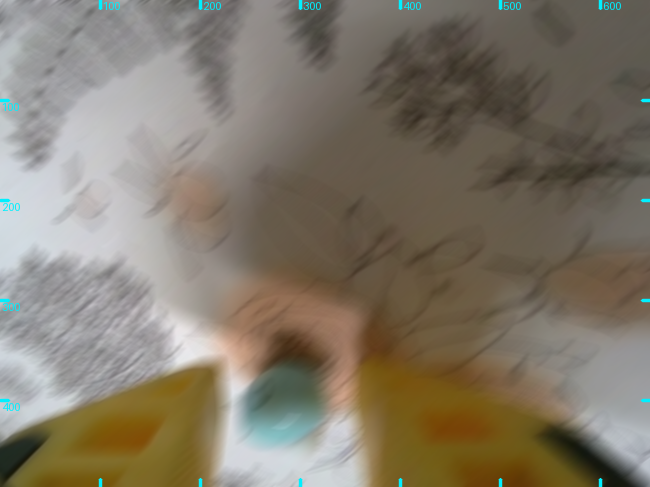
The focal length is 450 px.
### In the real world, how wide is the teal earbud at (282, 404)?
1.8cm

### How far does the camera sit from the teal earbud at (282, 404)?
9.2cm

